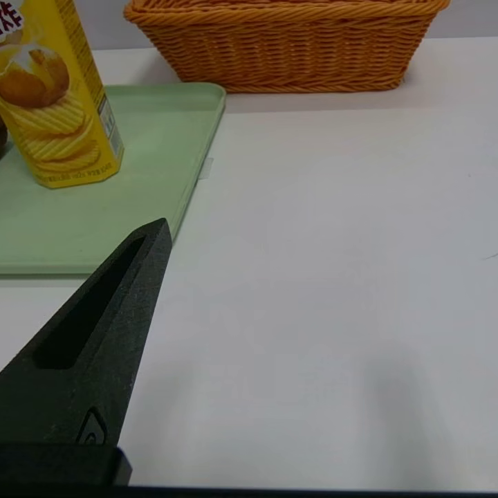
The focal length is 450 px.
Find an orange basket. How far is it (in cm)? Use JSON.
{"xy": [284, 41], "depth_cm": 40.6}
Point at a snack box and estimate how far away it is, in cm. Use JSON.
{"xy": [39, 90], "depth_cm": 29.0}
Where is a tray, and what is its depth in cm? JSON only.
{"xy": [28, 227], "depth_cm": 30.7}
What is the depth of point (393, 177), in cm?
33.5
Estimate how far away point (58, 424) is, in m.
0.06
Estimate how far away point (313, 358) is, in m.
0.22
